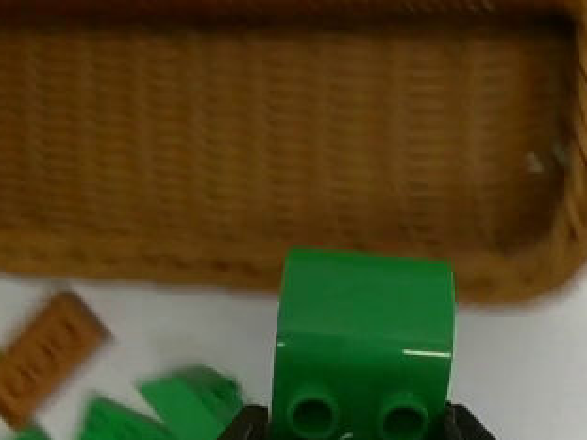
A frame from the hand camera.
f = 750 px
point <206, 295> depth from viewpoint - 32.4cm
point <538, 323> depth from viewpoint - 28.4cm
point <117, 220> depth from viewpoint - 33.0cm
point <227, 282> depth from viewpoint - 26.3cm
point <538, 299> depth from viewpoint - 22.9cm
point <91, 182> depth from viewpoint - 33.3cm
